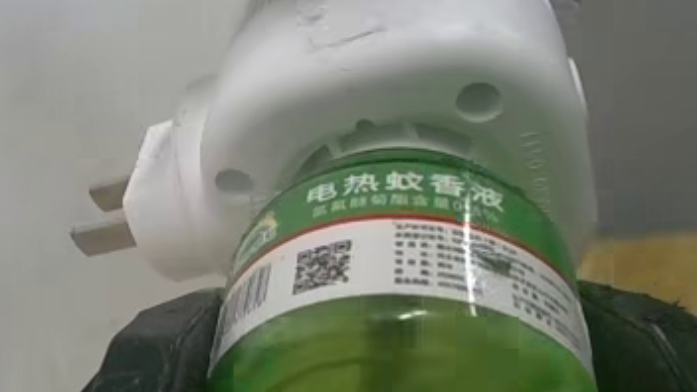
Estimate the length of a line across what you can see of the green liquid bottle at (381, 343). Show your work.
True size ≈ 3.7 cm
Edge pixels: (216, 343), (587, 343)
Apparent size = 587 − 216 = 371 px
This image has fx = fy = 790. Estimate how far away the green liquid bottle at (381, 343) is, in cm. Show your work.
Depth = focal length × true size ÷ apparent size = 790 × 3.7 ÷ 371 = 7.9 cm
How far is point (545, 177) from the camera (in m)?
0.096
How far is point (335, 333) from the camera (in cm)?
7.1
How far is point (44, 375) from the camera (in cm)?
24.9
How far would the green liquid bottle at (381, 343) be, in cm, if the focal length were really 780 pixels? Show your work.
Depth = focal length × true size ÷ apparent size = 780 × 3.7 ÷ 371 = 7.8 cm
